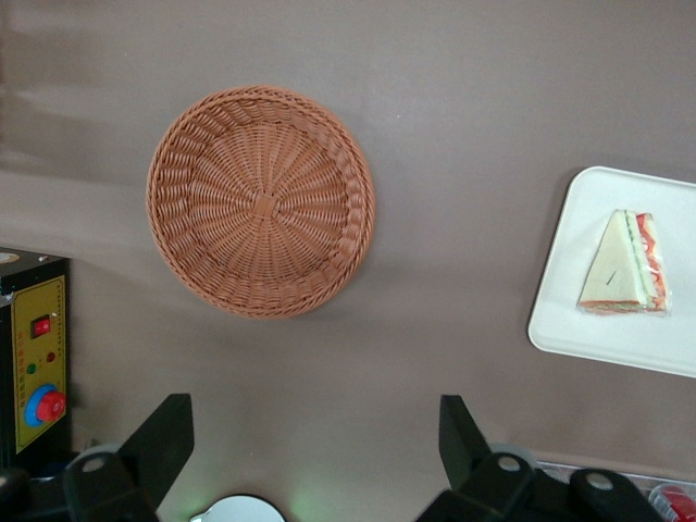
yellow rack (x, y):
no yellow rack visible
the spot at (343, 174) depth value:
55.3 centimetres
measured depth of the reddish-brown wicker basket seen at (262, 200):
57.4 centimetres
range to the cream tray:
60.5 centimetres
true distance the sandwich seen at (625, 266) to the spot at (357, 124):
38.5 centimetres
